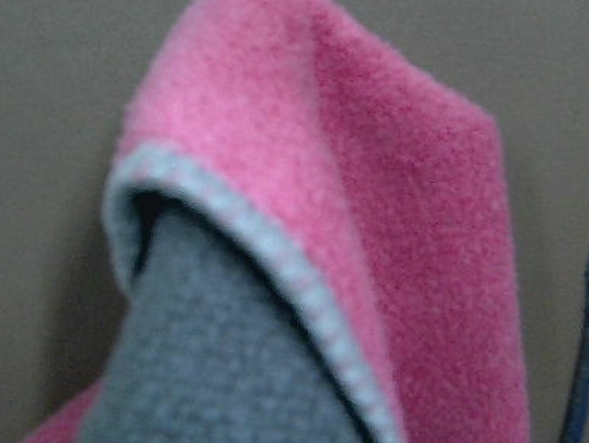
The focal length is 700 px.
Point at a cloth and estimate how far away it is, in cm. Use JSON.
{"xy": [417, 280], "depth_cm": 14.1}
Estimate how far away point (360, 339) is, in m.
0.105
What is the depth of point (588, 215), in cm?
17.0
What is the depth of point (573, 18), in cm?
16.3
